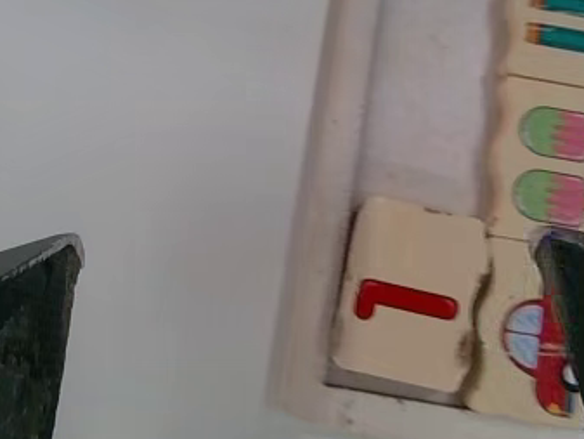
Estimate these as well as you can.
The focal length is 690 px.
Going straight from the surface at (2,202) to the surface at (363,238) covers 7.7 centimetres.
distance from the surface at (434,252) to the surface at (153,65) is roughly 7.3 centimetres
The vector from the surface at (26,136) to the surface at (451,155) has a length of 9.2 centimetres.
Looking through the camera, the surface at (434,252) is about 14.3 centimetres away.
